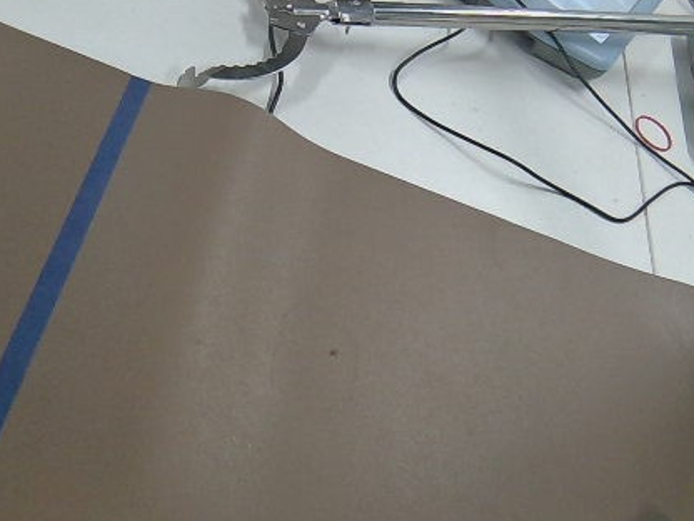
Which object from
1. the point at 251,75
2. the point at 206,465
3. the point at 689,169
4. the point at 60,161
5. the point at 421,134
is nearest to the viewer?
the point at 206,465

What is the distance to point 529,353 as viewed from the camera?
38.5 cm

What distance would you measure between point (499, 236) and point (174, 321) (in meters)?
0.189

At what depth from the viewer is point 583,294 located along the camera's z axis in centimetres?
42.2

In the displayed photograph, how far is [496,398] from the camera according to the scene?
36.2 centimetres

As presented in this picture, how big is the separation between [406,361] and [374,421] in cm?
3.6

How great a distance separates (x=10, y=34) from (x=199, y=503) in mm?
238

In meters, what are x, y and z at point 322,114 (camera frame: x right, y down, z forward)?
(-0.018, -0.108, 0.579)

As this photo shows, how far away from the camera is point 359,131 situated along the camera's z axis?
0.585m

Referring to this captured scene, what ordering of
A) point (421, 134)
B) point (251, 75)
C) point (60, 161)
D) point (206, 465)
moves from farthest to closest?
point (421, 134) > point (251, 75) > point (60, 161) > point (206, 465)

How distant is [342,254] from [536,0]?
458mm

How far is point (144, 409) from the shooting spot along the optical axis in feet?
0.966

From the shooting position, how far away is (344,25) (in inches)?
24.01

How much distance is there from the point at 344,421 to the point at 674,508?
0.557ft

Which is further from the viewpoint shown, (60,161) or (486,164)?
(486,164)

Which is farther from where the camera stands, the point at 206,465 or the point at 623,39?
the point at 623,39

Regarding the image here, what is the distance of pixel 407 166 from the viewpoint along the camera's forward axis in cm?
58.4

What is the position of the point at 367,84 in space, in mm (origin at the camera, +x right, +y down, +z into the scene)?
(16, -139, 618)

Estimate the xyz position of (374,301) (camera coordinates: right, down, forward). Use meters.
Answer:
(0.013, 0.019, 0.366)

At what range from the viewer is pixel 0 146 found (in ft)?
1.094

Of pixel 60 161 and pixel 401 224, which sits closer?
pixel 60 161

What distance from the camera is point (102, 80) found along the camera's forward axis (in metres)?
0.375

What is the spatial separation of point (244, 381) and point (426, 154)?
1.074ft
